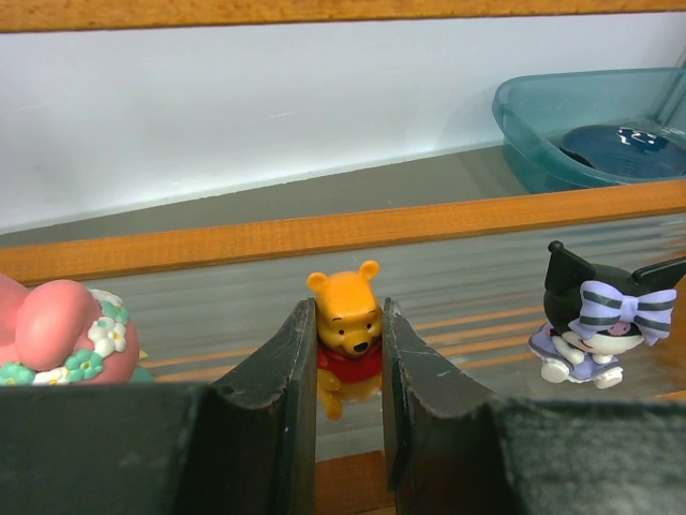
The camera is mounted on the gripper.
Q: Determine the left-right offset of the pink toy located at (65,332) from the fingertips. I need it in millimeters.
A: For the pink toy located at (65,332): 77 millimeters to the left.
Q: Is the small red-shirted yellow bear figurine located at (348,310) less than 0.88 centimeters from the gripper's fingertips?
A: Nope
